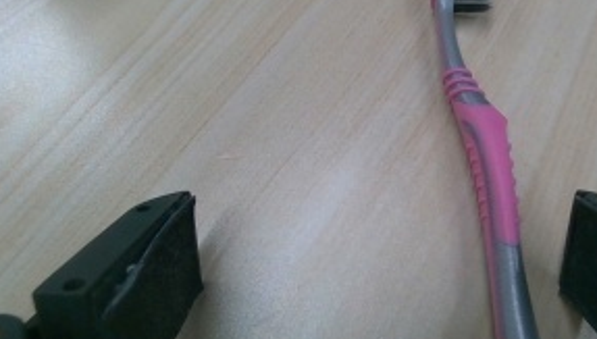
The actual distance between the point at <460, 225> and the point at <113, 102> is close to 10.0 cm.
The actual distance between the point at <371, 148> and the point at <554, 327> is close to 6.1 cm.
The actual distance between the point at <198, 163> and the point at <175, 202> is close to 3.7 cm.
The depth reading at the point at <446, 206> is 11.0 cm.
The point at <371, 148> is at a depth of 12.0 cm.
